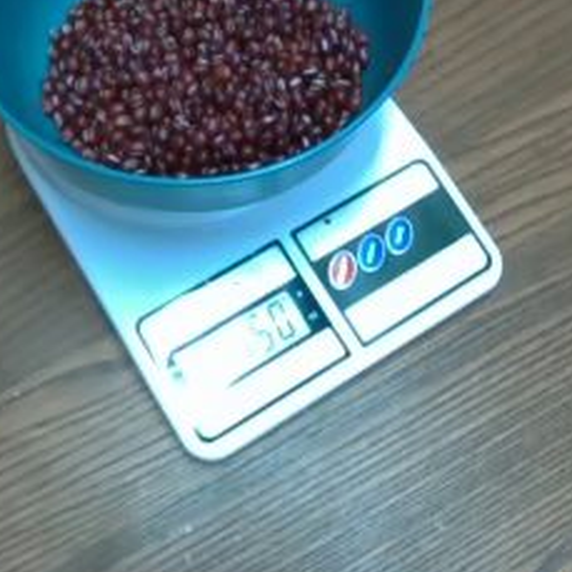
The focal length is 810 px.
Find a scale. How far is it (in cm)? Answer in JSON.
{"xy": [268, 295], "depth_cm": 32.8}
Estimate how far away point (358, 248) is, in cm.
33.7
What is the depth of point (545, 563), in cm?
31.5
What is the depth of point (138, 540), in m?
0.311
